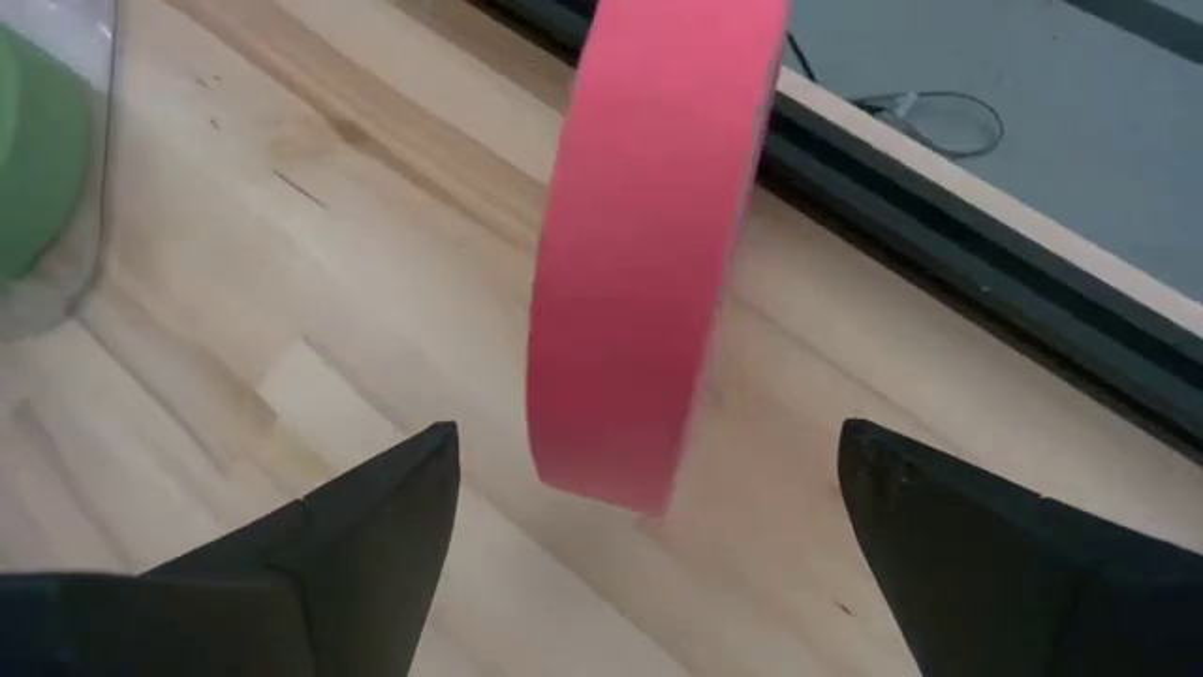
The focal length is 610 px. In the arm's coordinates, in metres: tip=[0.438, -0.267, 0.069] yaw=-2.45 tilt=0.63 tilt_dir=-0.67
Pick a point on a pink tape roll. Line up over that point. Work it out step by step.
Pink tape roll: pixel (647, 245)
Spot straight below the gripper: (654, 446)
Error right in the image ~ 0.001 m
Error up in the image ~ 0.022 m
Image right, in the arm's axes = (cos(yaw), sin(yaw)) = (cos(-2.45), sin(-2.45)) = (-0.770, -0.638)
Image up, in the arm's axes = (-sin(yaw), cos(yaw)) = (0.638, -0.770)
Move = error right * image right + error up * image up = 0.001 * (-0.770, -0.638) + 0.022 * (0.638, -0.770) = (0.013, -0.018) m
Goal = tip + move = (0.438, -0.267) + (0.013, -0.018) = (0.451, -0.285) m
Distance to move = sqrt(0.013**2 + (-0.018)**2) = 0.022 m
Lined up to begin with (within 0.02 m)? 0.022 >= 0.02, so no
